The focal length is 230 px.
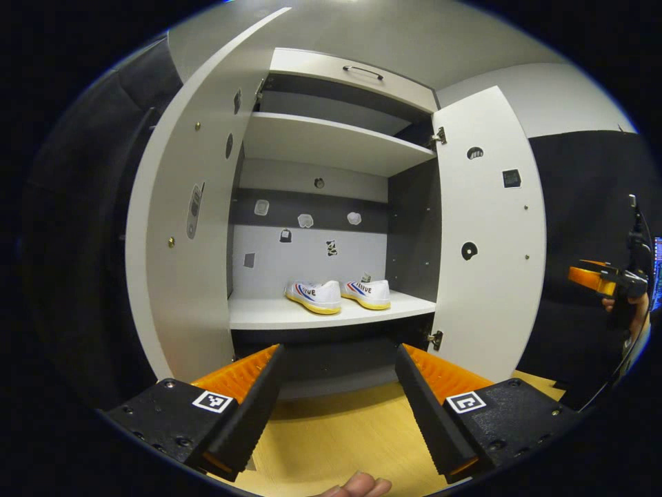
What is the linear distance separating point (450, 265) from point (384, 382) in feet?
1.142

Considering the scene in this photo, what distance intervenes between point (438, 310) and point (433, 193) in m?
0.333

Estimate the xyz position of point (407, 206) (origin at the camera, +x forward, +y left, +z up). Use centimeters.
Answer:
(61.8, -22.6, 14.2)

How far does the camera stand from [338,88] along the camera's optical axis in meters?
0.429

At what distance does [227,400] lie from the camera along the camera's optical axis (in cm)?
6.5

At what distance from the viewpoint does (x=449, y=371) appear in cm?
9.4

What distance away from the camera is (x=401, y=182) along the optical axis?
64.3 cm

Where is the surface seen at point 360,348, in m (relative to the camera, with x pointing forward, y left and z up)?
(0.592, -0.085, -0.337)

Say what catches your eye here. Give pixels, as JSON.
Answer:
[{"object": "handle", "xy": [363, 69]}]

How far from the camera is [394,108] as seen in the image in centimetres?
49.6

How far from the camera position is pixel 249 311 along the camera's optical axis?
395 millimetres

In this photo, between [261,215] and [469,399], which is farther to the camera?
[261,215]

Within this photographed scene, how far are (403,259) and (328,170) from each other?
39.0 cm

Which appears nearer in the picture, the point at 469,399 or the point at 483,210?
the point at 469,399

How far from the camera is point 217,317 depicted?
0.832 ft

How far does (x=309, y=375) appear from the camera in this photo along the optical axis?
16.92 inches

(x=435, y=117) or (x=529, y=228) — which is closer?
(x=529, y=228)

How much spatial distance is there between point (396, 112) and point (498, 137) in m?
0.337
